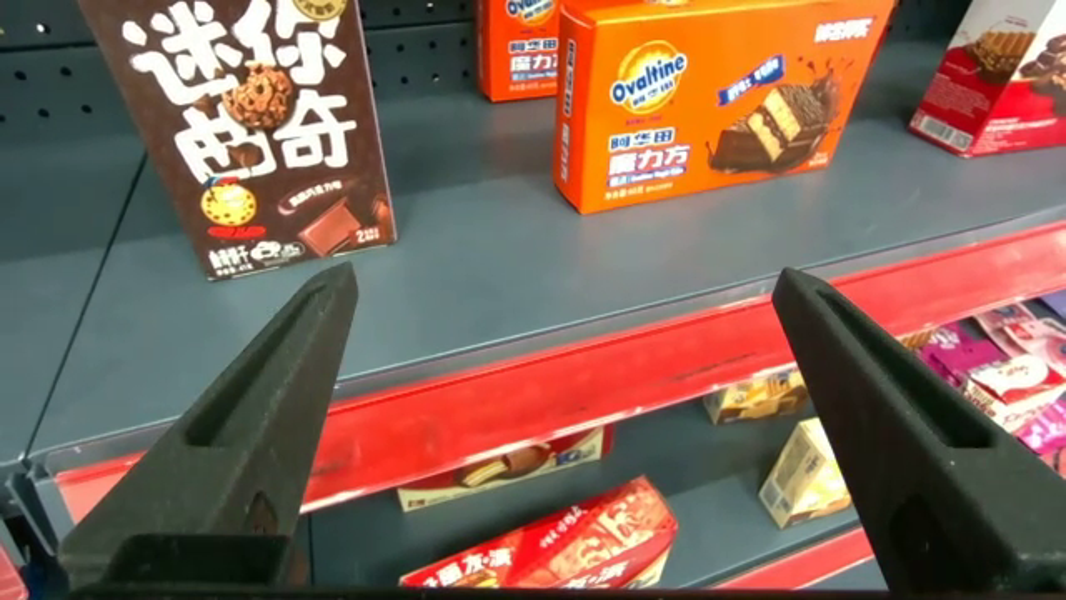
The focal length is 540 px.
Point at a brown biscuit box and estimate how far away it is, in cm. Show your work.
Location: (242, 134)
Opposite edges: (145, 141), (374, 103)
Apparent size = sqrt((374 - 145)**2 + (141 - 103)**2) = 232 px
Actual size ~ 9.2 cm
Depth = focal length * actual size / apparent size = 540 * 9.2 / 232 = 21.4 cm
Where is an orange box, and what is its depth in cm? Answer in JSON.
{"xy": [733, 100], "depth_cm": 30.1}
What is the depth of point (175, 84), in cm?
20.8
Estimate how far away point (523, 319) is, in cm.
24.5
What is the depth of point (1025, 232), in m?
0.323
